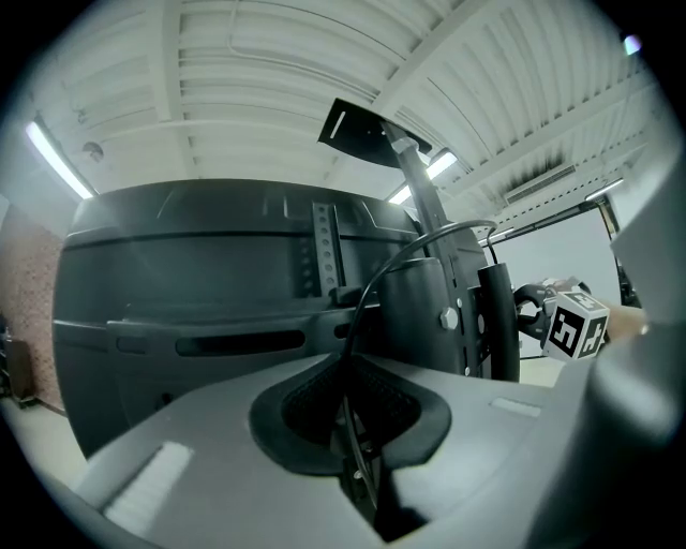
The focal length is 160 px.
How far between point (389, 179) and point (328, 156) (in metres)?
0.787

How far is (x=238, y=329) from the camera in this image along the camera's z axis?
8.5cm

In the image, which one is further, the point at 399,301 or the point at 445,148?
the point at 445,148

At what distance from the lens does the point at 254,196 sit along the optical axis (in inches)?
8.46

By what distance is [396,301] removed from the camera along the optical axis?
98 millimetres

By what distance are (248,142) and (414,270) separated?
69.49 inches

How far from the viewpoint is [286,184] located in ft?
0.842

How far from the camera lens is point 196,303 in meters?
0.138

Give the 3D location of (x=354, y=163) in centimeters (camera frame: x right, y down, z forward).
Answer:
(12.4, -115.2, 146.3)

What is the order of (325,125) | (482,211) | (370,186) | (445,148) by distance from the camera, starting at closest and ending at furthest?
(325,125)
(445,148)
(370,186)
(482,211)

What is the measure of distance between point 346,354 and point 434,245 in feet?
0.539

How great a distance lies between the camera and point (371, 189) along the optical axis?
1885 millimetres

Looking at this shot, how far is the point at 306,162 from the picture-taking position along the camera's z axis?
144.9cm

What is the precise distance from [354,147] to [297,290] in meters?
0.346

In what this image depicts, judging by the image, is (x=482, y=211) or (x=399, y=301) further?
(x=482, y=211)

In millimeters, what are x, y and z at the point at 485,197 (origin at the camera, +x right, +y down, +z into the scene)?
(2613, -1424, 2215)

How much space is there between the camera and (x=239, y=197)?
20.4cm

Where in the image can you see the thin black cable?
(370, 286)
